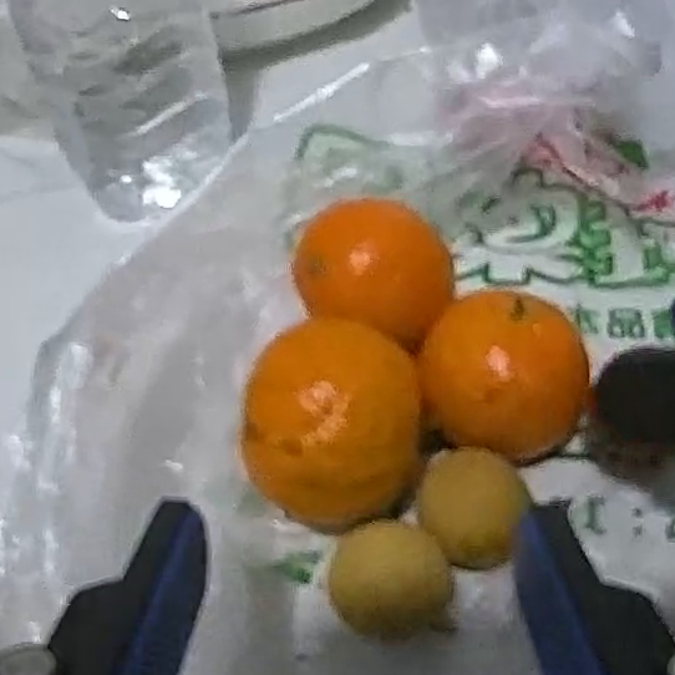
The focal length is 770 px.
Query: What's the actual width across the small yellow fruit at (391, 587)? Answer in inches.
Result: Around 1.0 in
